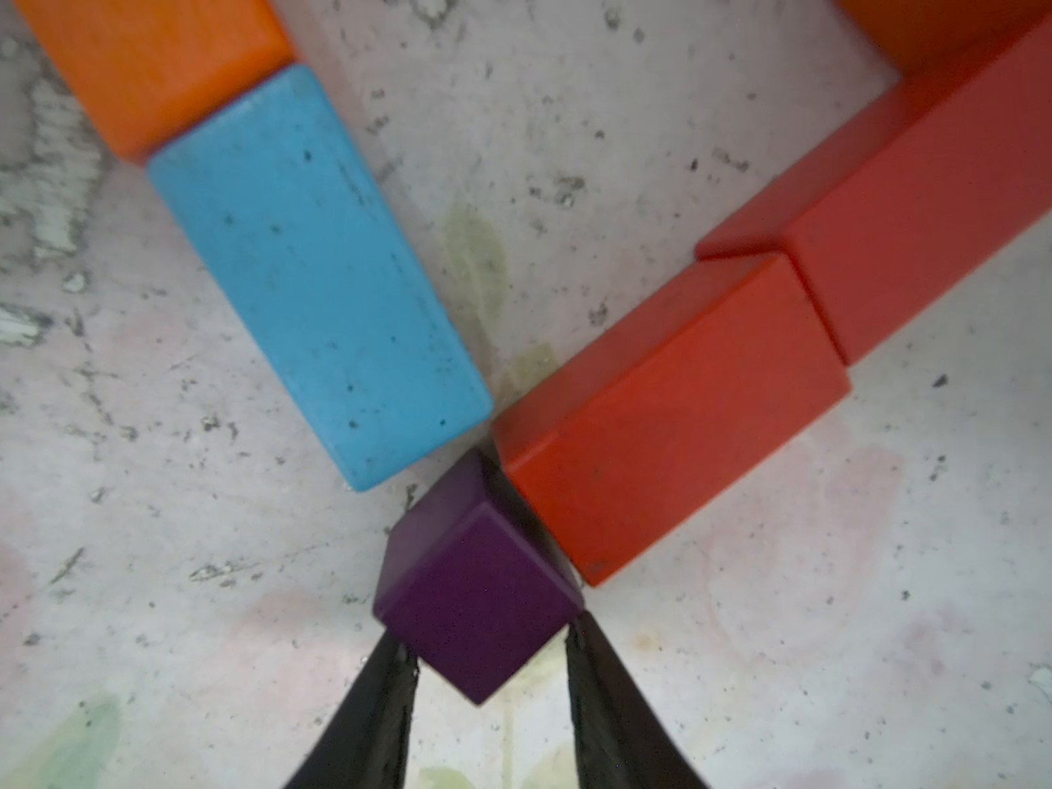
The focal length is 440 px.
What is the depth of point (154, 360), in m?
0.096
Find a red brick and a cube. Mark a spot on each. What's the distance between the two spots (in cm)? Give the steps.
Red brick: pixel (669, 425), depth ≈ 7.8 cm
Cube: pixel (476, 588), depth ≈ 8.1 cm
Offset in the image plane ≈ 4.4 cm
Depth offset = 8.1 - 7.8 = 0.3 cm
Distance = sqrt(offset in the image plane^2 + depth offset^2) = sqrt(4.4^2 + 0.3^2) = 4.4 cm
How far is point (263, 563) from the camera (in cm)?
10.7
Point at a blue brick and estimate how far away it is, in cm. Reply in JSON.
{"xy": [312, 274], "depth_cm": 6.9}
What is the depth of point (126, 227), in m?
0.091
